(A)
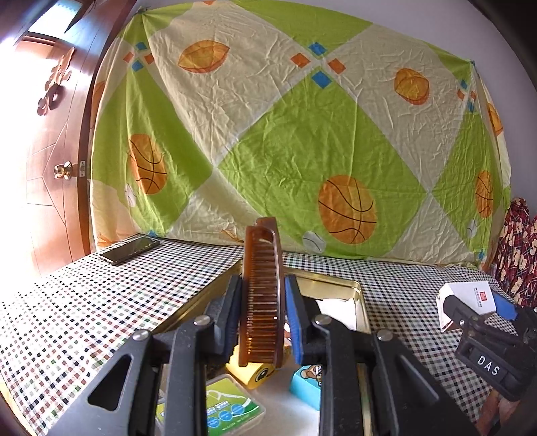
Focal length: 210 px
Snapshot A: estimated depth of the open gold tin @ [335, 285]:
28.6 centimeters
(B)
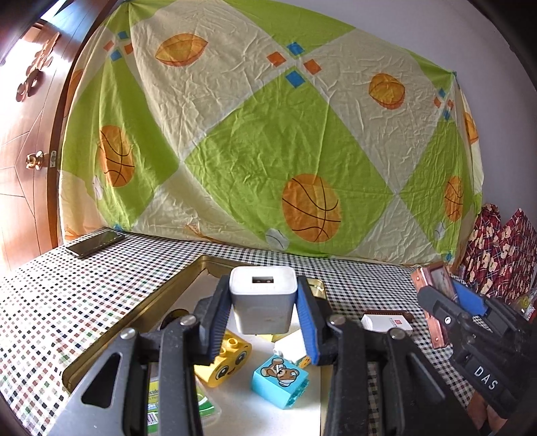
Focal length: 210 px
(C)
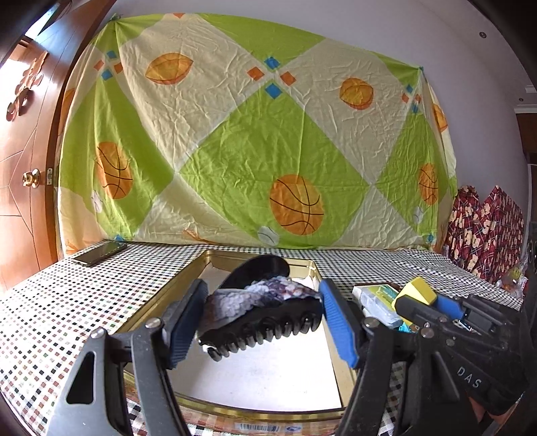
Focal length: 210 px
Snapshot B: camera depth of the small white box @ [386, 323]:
23.3 centimeters
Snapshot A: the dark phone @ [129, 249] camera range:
41.1 centimeters
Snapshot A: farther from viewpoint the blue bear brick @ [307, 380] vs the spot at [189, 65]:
the spot at [189, 65]
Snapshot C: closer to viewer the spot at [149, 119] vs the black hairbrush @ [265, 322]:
the black hairbrush @ [265, 322]
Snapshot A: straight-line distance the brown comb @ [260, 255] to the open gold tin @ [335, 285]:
20.4 centimeters
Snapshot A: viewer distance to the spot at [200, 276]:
36.3 centimeters
